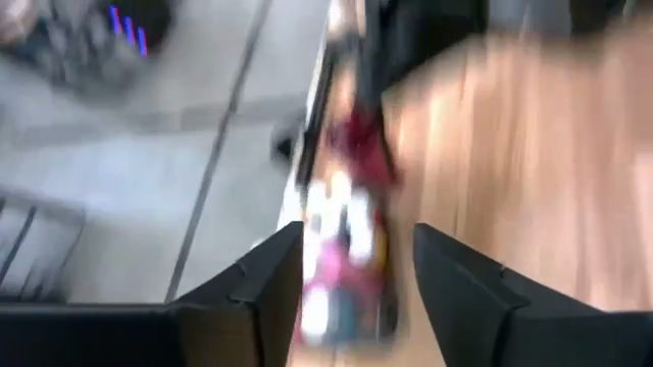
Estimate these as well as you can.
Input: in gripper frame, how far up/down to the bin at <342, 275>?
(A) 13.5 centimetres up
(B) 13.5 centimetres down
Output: B
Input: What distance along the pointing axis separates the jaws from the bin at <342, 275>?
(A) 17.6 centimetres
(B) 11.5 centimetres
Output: A
